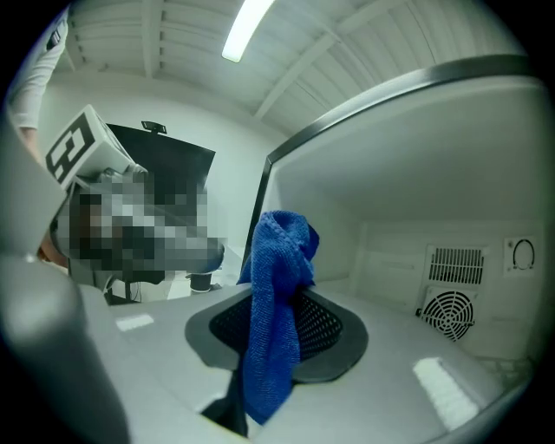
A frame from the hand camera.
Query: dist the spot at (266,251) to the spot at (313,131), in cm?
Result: 9 centimetres
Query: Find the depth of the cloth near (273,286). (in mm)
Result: I'd say 79 millimetres.
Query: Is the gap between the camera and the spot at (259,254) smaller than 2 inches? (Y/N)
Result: N
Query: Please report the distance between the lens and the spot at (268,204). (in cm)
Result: The depth is 12 centimetres.
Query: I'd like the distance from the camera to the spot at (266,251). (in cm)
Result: 8 centimetres or so.
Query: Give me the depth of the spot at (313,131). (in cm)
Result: Approximately 9 centimetres.
